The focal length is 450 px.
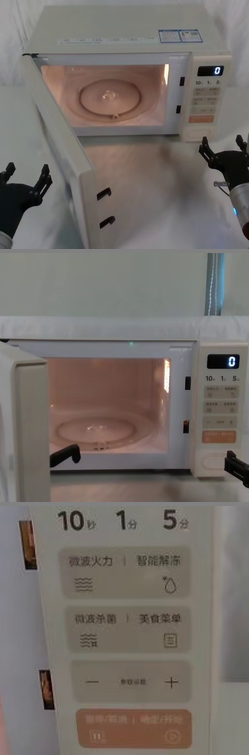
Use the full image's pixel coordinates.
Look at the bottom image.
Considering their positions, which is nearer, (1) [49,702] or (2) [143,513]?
(2) [143,513]

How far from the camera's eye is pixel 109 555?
7.93 inches

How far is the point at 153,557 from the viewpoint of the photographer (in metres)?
0.20

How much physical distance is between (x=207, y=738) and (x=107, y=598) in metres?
0.09

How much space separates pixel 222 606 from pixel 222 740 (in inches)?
8.86

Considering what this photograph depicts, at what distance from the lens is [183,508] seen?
0.629ft

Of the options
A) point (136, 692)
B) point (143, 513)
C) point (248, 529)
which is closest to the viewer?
point (143, 513)

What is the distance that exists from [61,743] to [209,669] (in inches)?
3.41

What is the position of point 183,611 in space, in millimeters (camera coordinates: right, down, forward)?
(27, -8, 205)

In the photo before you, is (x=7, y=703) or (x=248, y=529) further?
(x=248, y=529)

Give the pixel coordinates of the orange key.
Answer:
[131,729]

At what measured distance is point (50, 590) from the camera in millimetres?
210

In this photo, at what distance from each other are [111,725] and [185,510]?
0.360 feet

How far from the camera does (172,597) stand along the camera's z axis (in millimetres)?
203

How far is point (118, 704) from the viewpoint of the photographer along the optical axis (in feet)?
0.73

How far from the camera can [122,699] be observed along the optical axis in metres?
0.22

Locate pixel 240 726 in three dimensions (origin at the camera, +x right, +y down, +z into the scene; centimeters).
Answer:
(10.4, 8.6, 38.6)

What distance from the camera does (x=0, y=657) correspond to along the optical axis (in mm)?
225
